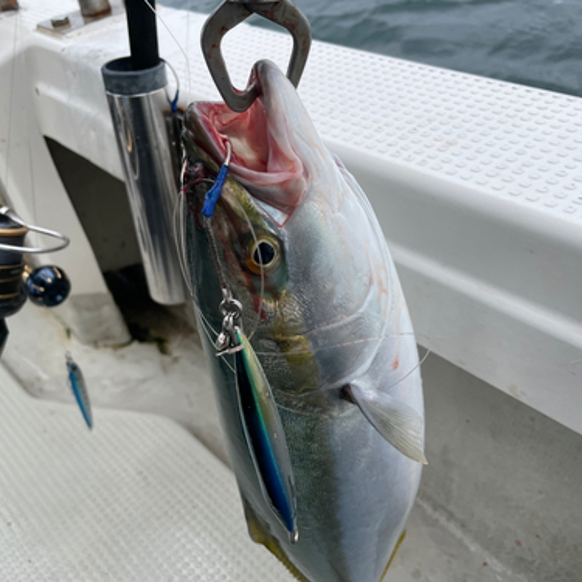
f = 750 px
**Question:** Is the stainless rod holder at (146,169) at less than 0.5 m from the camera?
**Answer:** No

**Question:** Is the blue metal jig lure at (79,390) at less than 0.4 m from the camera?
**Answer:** No

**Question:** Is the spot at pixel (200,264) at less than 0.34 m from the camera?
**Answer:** No

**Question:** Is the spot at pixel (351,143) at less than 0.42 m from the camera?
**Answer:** No

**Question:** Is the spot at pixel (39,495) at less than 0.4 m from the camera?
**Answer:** No

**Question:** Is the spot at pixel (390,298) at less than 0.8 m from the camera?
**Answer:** Yes

